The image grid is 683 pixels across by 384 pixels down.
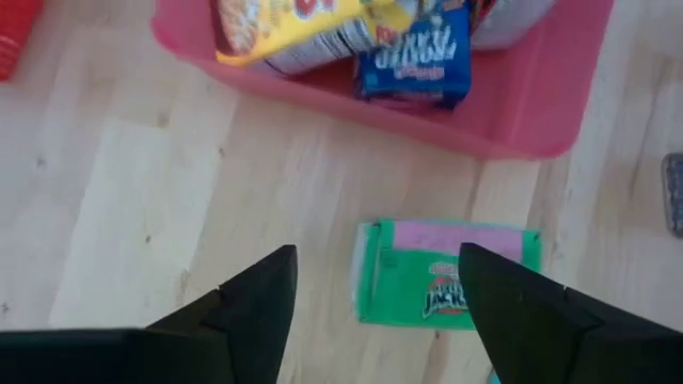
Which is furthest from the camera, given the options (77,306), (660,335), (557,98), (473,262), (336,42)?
(77,306)

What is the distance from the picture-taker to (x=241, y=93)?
0.261 meters

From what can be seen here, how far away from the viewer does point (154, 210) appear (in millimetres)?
256

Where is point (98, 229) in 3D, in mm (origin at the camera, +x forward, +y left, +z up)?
(256, 184, -25)

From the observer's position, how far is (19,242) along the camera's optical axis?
255mm

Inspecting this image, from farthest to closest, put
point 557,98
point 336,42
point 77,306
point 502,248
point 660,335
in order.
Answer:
point 77,306, point 557,98, point 336,42, point 502,248, point 660,335

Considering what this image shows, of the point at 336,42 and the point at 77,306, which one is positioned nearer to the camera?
the point at 336,42

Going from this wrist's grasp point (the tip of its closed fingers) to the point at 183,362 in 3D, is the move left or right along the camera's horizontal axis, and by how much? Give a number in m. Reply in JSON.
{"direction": "left", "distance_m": 0.032}

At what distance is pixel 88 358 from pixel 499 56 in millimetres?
292

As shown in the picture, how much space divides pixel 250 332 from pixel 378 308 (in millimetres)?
78

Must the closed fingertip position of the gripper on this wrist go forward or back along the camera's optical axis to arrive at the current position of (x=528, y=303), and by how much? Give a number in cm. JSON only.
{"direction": "back", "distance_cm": 3.8}

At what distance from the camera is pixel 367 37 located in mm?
194

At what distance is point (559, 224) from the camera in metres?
0.256

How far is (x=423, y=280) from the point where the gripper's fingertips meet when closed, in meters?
0.039

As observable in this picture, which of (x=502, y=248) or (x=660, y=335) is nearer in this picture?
(x=660, y=335)

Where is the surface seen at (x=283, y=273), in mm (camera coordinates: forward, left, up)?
(87, 15, -20)

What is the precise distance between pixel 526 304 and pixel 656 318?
27.4 centimetres

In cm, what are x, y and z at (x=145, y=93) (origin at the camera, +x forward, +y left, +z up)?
(26.0, 15.1, 7.8)

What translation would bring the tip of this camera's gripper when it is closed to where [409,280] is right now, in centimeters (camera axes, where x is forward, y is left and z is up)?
(2.9, -1.6, -1.5)

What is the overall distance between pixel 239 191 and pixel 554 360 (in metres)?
0.229

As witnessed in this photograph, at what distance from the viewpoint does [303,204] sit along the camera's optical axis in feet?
0.843

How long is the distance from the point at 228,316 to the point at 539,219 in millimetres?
256

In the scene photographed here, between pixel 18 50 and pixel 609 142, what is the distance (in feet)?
1.474

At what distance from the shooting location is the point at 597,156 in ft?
0.847

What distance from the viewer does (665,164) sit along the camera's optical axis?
0.258 metres

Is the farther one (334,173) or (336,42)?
(334,173)

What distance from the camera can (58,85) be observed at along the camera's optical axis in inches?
10.23
